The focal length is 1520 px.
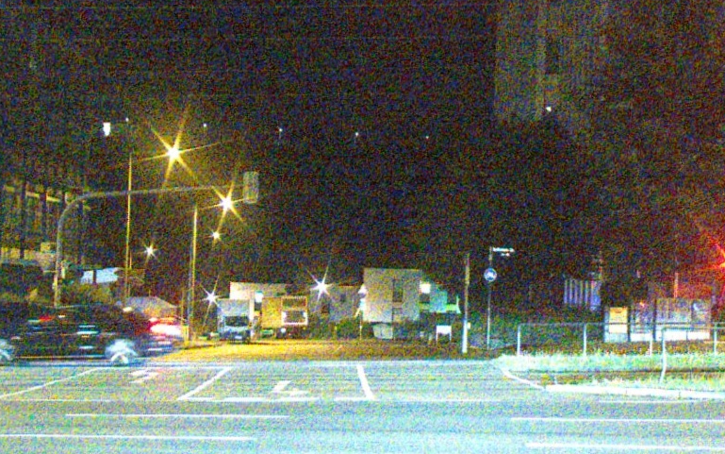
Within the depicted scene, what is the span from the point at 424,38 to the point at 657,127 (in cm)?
3386

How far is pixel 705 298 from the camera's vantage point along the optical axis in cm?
6286

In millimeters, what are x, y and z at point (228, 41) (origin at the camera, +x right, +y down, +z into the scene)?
(-2733, -3625, 31641)

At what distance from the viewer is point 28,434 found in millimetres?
17677

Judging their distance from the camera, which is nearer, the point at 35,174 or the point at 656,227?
the point at 656,227

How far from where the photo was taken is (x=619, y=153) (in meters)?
63.1

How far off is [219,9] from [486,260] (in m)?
31.7

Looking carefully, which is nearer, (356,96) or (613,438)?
(613,438)

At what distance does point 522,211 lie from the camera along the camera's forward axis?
57.8 meters

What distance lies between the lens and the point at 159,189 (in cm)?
5283

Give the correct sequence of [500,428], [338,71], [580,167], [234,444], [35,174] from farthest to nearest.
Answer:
1. [35,174]
2. [580,167]
3. [338,71]
4. [500,428]
5. [234,444]

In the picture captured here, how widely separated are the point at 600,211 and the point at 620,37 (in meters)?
7.95

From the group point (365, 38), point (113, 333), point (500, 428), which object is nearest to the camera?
point (500, 428)

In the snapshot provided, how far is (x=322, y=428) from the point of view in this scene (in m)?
18.5

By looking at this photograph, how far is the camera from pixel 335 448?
16.1 m

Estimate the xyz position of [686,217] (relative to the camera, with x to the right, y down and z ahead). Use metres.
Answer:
(12.03, -0.36, 55.91)

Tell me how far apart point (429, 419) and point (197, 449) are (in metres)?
4.83

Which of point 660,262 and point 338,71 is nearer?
point 338,71

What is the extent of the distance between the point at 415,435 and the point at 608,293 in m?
44.6

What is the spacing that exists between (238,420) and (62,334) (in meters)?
18.4

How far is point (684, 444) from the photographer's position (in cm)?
1686

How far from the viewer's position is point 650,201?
50.9m

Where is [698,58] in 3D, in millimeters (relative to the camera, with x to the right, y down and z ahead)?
(14009, -6723, 63213)
